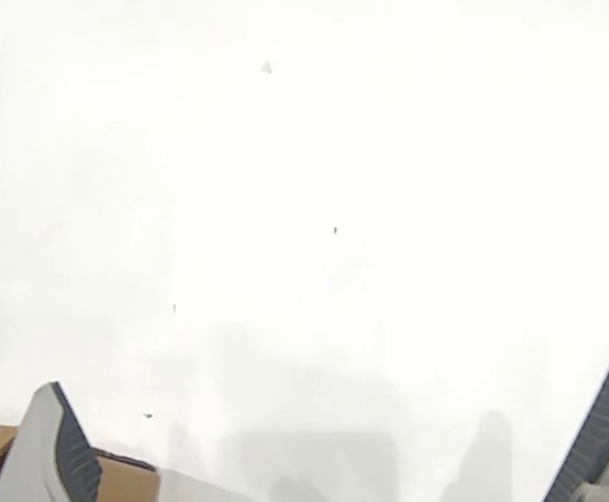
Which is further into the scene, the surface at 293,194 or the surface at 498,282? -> the surface at 293,194
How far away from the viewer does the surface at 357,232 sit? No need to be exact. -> 232 millimeters
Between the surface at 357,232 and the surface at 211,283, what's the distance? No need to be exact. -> 67 millimeters
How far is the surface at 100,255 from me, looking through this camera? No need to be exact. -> 242 millimeters
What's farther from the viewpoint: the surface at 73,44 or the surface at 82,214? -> the surface at 73,44
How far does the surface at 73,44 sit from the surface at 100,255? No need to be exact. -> 146 millimeters
